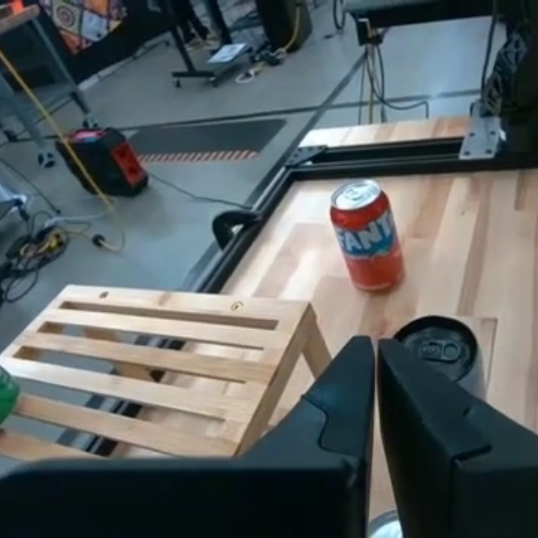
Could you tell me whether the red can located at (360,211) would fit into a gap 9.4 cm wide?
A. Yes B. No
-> A.
